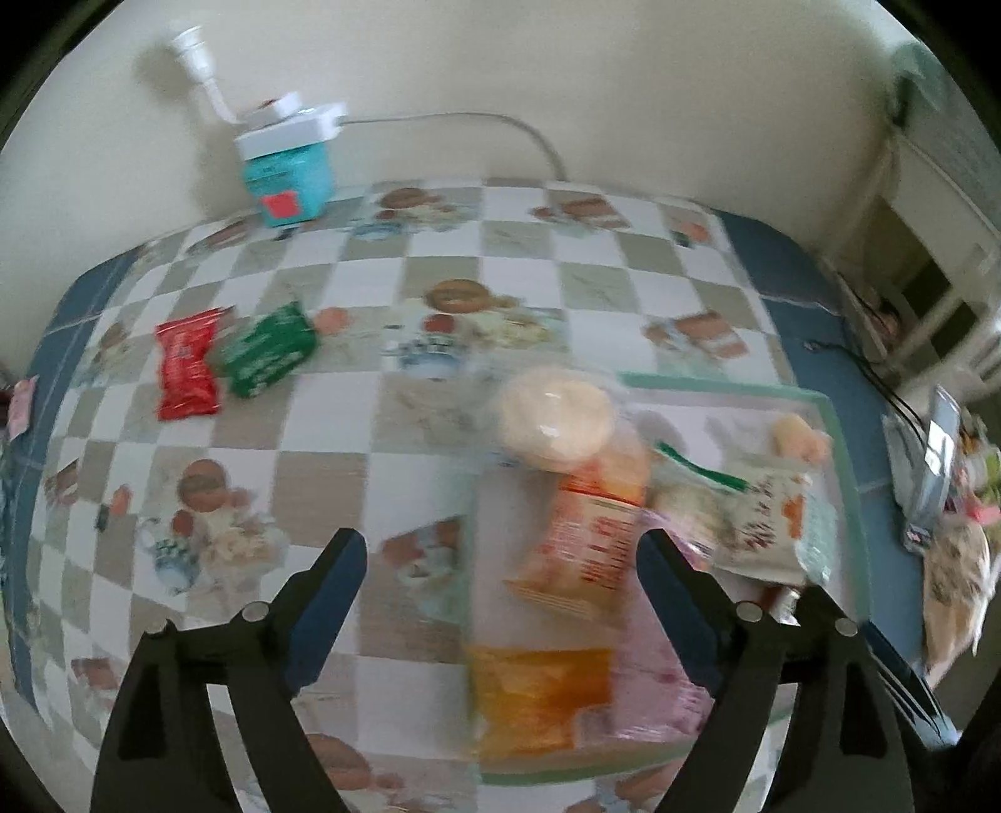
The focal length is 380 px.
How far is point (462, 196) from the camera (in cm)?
35.9
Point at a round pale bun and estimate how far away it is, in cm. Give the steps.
Pixel: (557, 416)
Endpoints: (497, 389), (605, 446)
Apparent size = √((605 - 497)² + (446 - 389)²) = 122 px
Actual size ≈ 6.0 cm
Distance from the camera = focal length × actual size / apparent size = 380 × 6.0 / 122 = 18.7 cm
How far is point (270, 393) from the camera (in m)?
0.247
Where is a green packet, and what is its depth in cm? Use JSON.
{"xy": [269, 348], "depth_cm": 23.5}
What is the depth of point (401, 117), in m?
0.301
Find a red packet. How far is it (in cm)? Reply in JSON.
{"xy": [187, 364], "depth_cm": 21.2}
